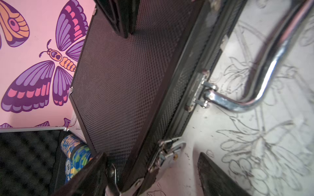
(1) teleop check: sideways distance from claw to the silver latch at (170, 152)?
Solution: right: 1.5 cm
